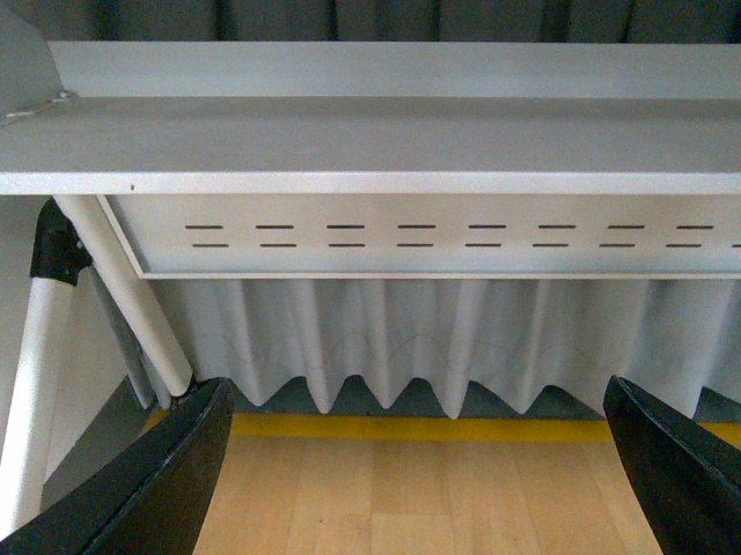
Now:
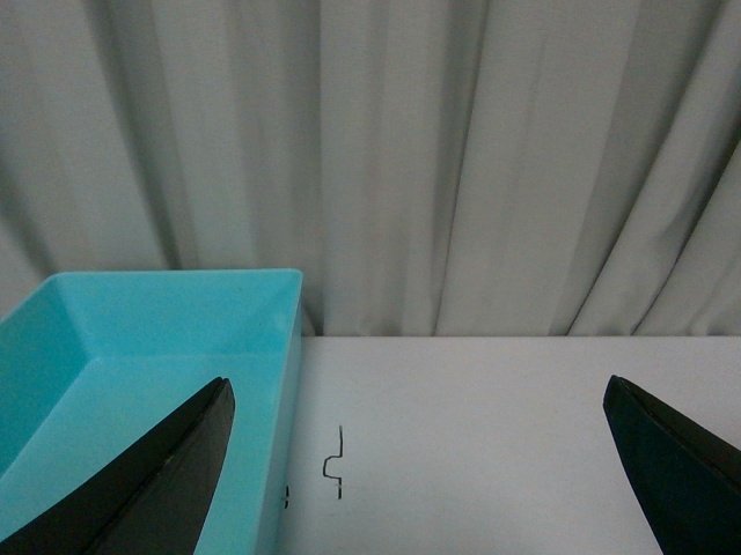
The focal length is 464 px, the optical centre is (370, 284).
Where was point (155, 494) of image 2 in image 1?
on the gripper
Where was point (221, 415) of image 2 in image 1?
on the gripper
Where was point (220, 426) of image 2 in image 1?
on the gripper
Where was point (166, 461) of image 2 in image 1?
on the gripper
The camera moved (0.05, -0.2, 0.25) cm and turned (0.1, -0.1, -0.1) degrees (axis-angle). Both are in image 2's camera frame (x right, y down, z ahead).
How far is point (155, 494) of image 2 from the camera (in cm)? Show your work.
Same point in image 1: it moves with the camera, so can't triangulate
Depth by eye: about 7.0 cm
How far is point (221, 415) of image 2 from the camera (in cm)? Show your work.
Same point in image 1: it moves with the camera, so can't triangulate
Depth by eye: about 9.3 cm
